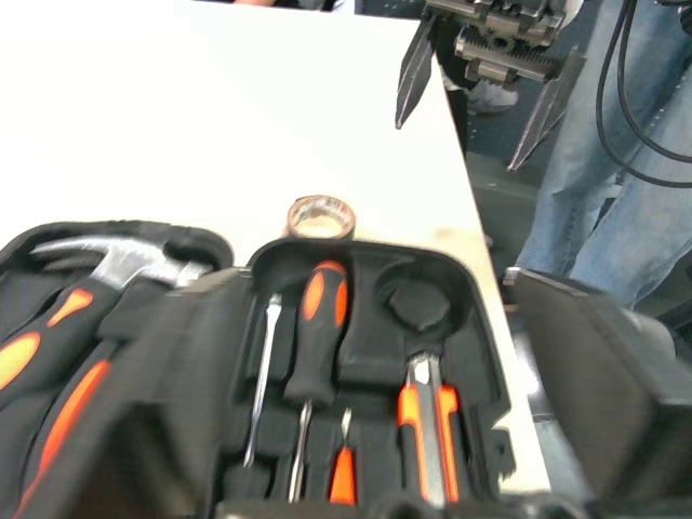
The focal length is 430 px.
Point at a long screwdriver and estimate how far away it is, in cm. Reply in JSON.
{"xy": [325, 296], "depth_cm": 24.4}
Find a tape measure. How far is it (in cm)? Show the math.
Location: (318, 215)
Endpoints: (288, 214), (355, 218)
Size in pixels = sqrt((355 - 288)**2 + (218 - 214)**2) = 67 px
Real size ~ 4.9 cm
Distance from the camera = focal length * real size / size in pixels = 430 * 4.9 / 67 = 31.4 cm
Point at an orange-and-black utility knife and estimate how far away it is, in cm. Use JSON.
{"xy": [436, 475], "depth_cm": 18.9}
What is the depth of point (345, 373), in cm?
22.1
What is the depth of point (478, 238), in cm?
31.3
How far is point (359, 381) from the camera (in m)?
0.221
